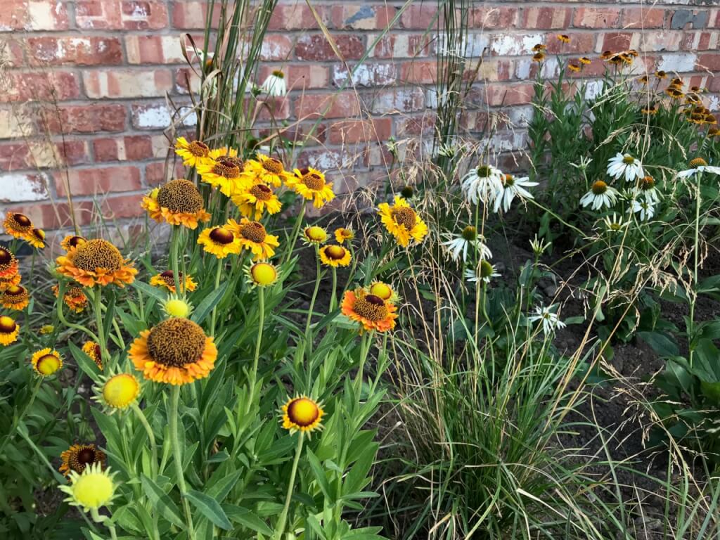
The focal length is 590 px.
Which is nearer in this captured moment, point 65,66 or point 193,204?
point 193,204

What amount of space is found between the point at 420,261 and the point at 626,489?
0.91 m

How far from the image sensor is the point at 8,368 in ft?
4.20

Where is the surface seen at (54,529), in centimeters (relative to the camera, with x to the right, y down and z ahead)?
(-58, 49, 112)

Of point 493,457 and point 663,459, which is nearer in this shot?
point 493,457

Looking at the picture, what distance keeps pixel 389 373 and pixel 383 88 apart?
148 centimetres

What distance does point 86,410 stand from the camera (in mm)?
1620

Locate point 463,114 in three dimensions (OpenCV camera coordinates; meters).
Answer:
(0.50, -0.75, 2.85)

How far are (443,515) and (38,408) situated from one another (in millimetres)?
900

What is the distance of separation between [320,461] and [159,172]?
1.63 m

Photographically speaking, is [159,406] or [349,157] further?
[349,157]

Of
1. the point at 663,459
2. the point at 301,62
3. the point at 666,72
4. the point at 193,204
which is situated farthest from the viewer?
the point at 666,72

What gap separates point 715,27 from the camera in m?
3.49

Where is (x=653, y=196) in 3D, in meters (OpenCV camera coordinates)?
(1.02, -0.26, 2.06)

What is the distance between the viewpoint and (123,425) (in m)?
0.77

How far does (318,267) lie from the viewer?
120 centimetres

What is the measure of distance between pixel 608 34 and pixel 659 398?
88.1 inches

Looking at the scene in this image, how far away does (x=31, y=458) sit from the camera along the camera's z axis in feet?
3.81

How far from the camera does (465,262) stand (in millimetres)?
1739

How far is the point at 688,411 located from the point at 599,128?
5.03 feet

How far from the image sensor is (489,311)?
1908 mm

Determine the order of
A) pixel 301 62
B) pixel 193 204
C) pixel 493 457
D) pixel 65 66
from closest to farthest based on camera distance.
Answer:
pixel 193 204 < pixel 493 457 < pixel 65 66 < pixel 301 62

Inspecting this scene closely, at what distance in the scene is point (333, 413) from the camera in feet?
3.54
